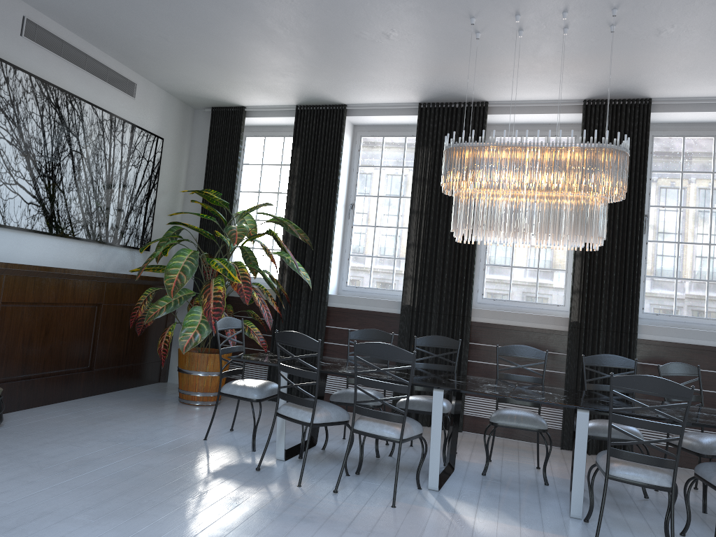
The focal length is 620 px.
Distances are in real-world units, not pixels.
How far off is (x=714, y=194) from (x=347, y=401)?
13.1 ft

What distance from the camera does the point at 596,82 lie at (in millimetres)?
5496

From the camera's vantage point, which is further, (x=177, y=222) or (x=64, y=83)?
(x=177, y=222)

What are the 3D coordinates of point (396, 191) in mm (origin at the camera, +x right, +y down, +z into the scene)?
(430, -584, 6994)

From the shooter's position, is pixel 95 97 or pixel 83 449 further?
pixel 95 97

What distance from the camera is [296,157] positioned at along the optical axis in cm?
698

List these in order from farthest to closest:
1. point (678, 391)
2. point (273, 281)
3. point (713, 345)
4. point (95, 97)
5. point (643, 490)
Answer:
point (273, 281)
point (95, 97)
point (713, 345)
point (643, 490)
point (678, 391)

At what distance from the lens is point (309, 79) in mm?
6141

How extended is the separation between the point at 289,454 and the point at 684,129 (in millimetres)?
4774

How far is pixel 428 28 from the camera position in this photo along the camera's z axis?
187 inches

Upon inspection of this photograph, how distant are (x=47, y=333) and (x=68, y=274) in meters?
0.55

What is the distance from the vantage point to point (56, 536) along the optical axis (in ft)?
9.29

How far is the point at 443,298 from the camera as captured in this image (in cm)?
622

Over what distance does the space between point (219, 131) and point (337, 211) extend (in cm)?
178

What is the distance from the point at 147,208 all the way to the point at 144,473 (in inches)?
139

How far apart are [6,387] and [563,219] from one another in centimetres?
456

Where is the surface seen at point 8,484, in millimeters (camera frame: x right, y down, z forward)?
(-1939, 1337, 3434)

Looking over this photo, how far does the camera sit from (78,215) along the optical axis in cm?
571

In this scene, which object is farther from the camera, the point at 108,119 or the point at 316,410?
the point at 108,119

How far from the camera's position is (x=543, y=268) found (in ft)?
20.8

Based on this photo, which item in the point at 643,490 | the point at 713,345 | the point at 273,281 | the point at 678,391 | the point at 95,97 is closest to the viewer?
the point at 678,391

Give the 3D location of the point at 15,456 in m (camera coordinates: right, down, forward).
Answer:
(-2.18, 1.36, 3.94)

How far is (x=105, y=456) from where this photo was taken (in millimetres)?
4127
